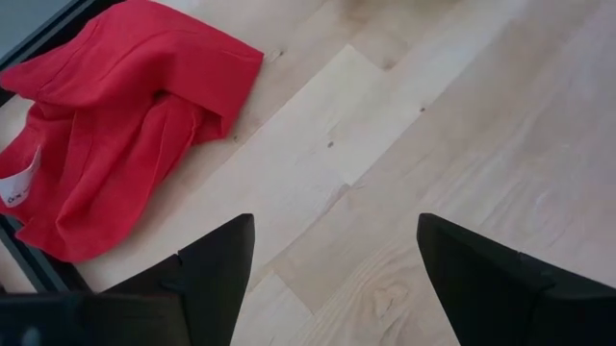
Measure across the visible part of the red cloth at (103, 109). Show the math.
Physical size ≈ 13.9 cm
Edge pixels: (46, 53), (168, 173)
Size in pixels = √((168 - 46)² + (173 - 53)²) = 171 px
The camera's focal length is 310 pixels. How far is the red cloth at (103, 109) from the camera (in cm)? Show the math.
Distance = focal length · physical size / size in pixels = 310 · 13.9 / 171 = 25.2 cm
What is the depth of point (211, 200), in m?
0.265
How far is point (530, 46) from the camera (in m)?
0.271
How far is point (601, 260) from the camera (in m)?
0.229
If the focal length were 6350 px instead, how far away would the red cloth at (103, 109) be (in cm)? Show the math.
Distance = focal length · physical size / size in pixels = 6350 · 13.9 / 171 = 516.2 cm
